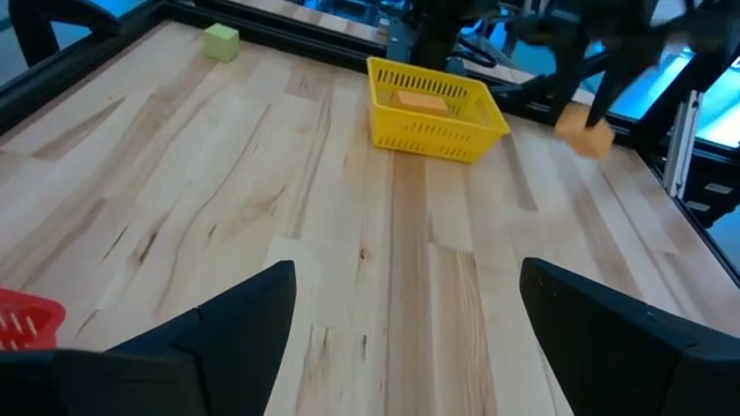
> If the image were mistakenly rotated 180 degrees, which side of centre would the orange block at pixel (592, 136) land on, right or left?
Left
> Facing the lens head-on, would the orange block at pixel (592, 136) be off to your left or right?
Left
